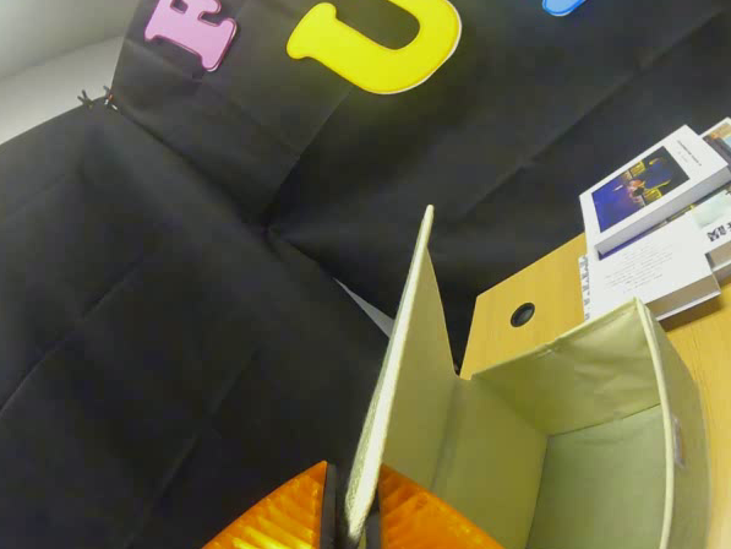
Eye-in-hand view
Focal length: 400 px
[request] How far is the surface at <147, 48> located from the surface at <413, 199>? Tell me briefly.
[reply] Around 90.3 cm, point to point.
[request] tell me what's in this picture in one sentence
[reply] orange gripper fingers are at the raised flap of a pale fabric box on a wooden desk, with some books next to it and black cloth with colorful letters behind.
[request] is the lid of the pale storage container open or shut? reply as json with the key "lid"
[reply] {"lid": "open"}
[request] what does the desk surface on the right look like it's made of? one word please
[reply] wood
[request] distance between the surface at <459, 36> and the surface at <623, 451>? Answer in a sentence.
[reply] It's about 78.7 cm.
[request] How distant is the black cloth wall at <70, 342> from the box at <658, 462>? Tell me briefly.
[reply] Somewhere around 90.9 cm.
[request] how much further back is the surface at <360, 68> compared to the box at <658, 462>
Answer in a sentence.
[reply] That's about 48.7 cm.
